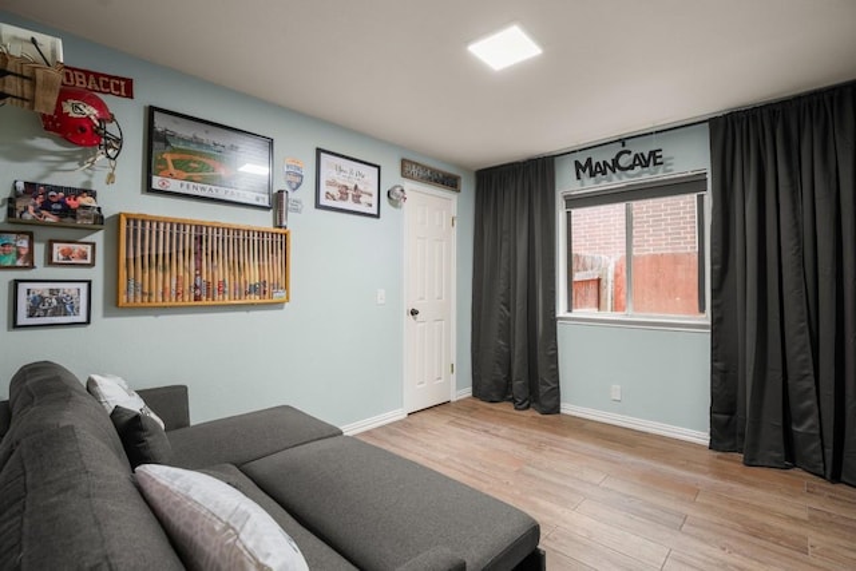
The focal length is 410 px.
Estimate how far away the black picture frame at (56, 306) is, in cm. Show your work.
Endpoints: (12, 303), (91, 303)
Real span ≈ 39.1 cm
Apparent span = 91 − 12 = 79 px
Distance from the camera = focal length × real span ÷ apparent span = 410 × 39.1 ÷ 79 = 202.9 cm
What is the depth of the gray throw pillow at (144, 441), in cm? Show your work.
Endpoints: (119, 406), (144, 464)
Real span ≈ 21.0 cm
Apparent span = √((144 − 119)² + (464 − 406)²) = 63 px
Distance from the camera = focal length × real span ÷ apparent span = 410 × 21.0 ÷ 63 = 136.7 cm
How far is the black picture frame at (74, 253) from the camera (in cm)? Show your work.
Endpoints: (47, 252), (95, 254)
Real span ≈ 24.5 cm
Apparent span = √((95 − 47)² + (254 − 252)²) = 48 px
Distance from the camera = focal length × real span ÷ apparent span = 410 × 24.5 ÷ 48 = 209.3 cm
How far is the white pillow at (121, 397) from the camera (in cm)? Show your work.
Endpoints: (88, 376), (165, 428)
Real span ≈ 39.8 cm
Apparent span = √((165 − 88)² + (428 − 376)²) = 93 px
Distance from the camera = focal length × real span ÷ apparent span = 410 × 39.8 ÷ 93 = 175.5 cm
